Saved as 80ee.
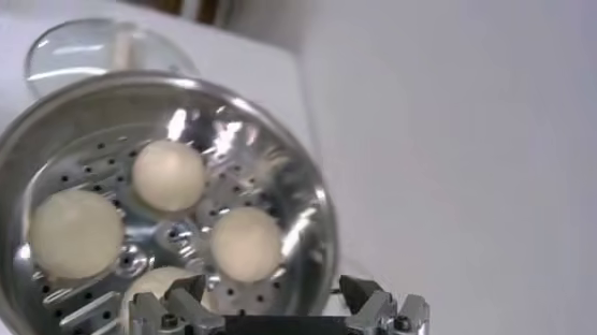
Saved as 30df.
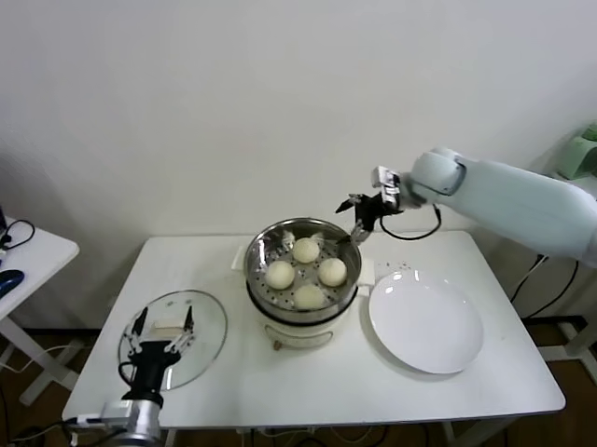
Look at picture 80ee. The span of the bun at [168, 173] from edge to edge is 7.3 centimeters.
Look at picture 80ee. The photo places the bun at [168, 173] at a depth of 34.7 centimeters.
